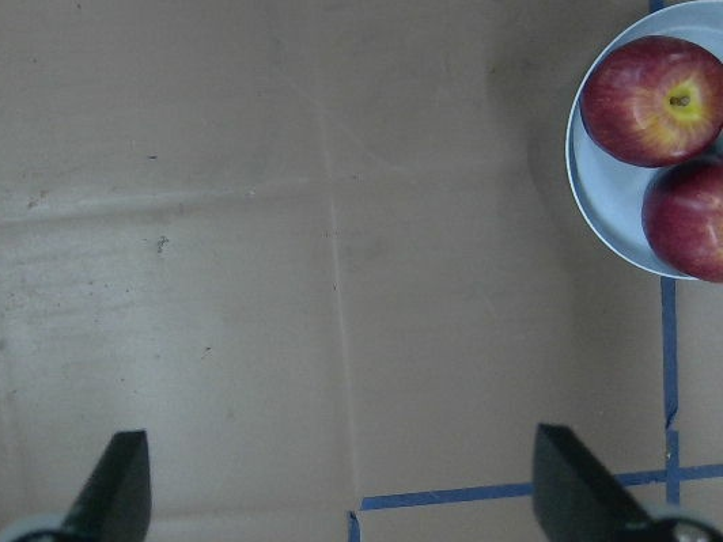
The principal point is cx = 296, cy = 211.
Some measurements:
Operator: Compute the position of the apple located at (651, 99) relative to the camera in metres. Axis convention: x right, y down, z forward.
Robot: (0.203, -0.064, 0.358)
